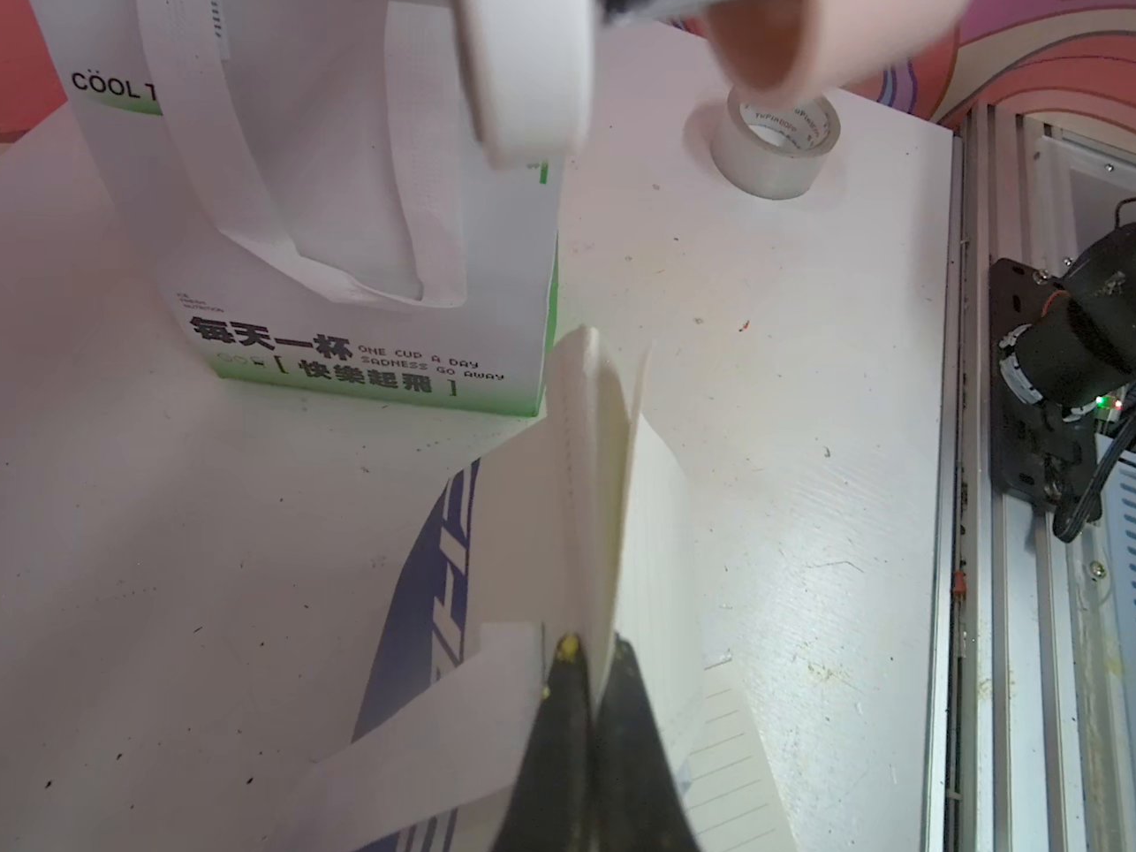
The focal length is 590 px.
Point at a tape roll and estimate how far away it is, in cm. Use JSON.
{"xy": [776, 148], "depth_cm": 48.1}
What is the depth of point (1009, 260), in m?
0.499
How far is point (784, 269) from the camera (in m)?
0.476
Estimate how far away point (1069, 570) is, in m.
0.384
